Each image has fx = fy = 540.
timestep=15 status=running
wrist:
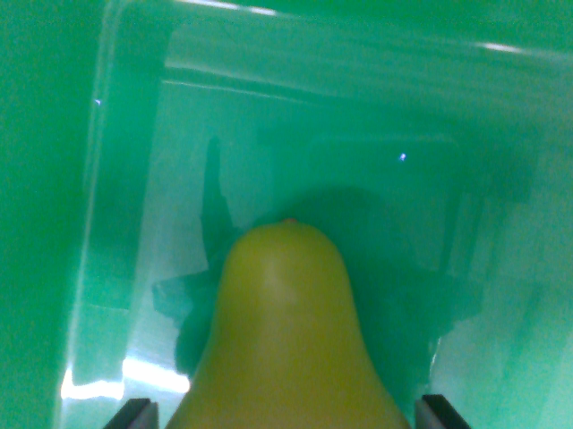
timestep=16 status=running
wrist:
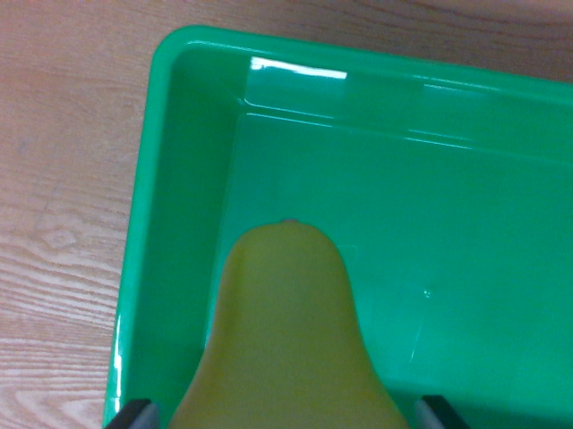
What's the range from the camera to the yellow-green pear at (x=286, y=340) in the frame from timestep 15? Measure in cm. 11 centimetres
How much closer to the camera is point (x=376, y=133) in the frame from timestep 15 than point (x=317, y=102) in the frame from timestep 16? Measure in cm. 23 centimetres
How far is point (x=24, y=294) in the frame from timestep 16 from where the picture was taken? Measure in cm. 45 centimetres
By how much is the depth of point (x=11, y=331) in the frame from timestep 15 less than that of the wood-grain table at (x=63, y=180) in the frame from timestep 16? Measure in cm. 30 centimetres
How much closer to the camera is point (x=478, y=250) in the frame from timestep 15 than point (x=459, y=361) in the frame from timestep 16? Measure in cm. 28 centimetres
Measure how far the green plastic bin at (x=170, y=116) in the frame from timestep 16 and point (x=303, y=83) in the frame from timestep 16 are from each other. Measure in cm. 8 centimetres
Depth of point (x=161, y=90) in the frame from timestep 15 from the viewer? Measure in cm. 15 centimetres
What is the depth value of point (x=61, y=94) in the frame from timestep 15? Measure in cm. 14 centimetres
